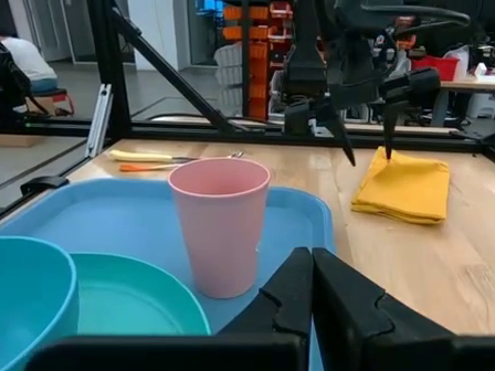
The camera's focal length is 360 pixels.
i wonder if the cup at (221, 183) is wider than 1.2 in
Yes.
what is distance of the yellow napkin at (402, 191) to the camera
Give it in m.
0.474 m.
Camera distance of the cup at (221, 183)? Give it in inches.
12.7 in.
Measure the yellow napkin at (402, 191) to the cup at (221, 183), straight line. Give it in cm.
26.6 cm.
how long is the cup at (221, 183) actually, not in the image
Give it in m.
0.123 m.
